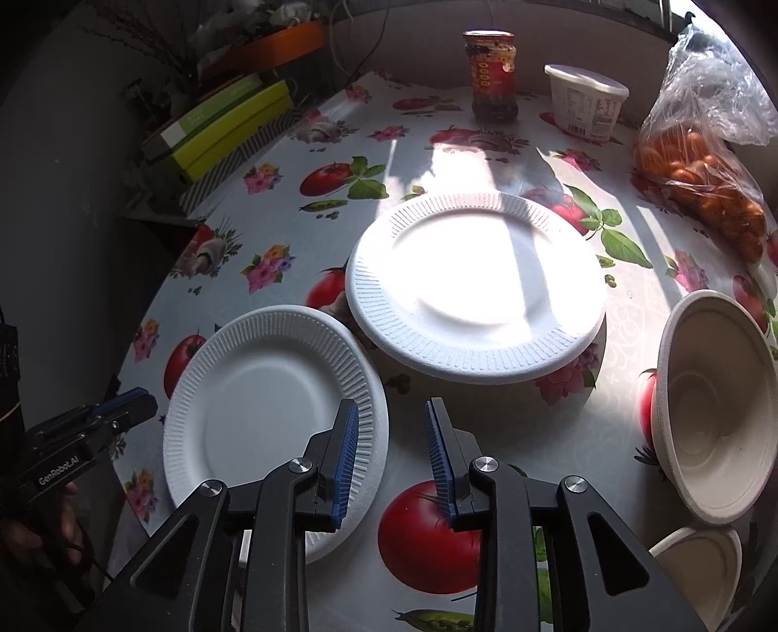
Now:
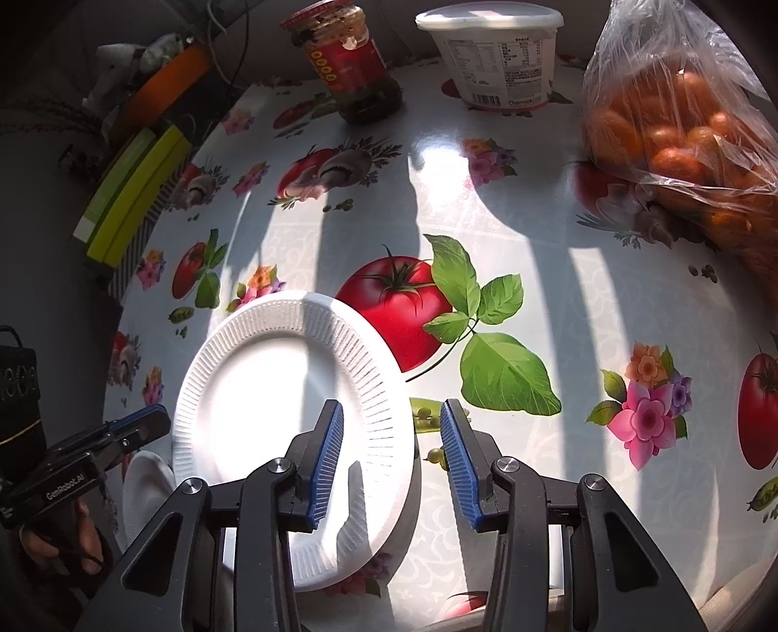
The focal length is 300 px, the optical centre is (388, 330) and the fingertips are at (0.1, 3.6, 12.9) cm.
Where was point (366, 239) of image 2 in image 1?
[526, 179]
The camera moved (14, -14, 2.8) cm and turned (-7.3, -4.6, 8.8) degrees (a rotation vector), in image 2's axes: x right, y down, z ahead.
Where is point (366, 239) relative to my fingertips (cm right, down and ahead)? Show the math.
In image 1: (526, 179)
Lens distortion: too large to triangulate
Estimated depth: about 18.2 cm
Right of the camera: about -1.3 cm
Down from the camera: about -5.7 cm
Offset = (right, down, depth) - fingertips = (-1.3, -5.7, 18.2) - (0.1, 3.6, 12.9) = (-1.4, -9.3, 5.3) cm
Between the fingers? no
